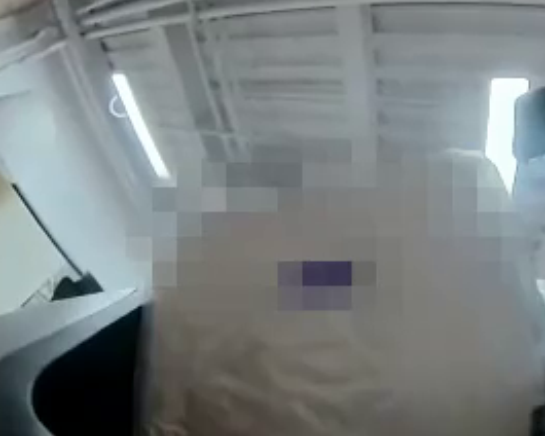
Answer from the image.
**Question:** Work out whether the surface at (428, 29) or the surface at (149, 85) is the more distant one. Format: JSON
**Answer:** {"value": "surface at (149, 85)"}

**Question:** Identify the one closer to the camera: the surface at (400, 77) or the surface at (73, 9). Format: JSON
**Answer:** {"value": "surface at (400, 77)"}

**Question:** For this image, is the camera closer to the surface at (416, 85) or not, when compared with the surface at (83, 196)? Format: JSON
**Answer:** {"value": true}

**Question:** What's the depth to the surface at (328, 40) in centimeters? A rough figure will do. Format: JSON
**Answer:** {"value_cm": 181}

